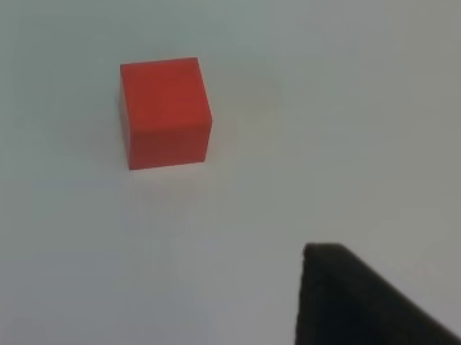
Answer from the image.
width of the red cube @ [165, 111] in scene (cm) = 4.0
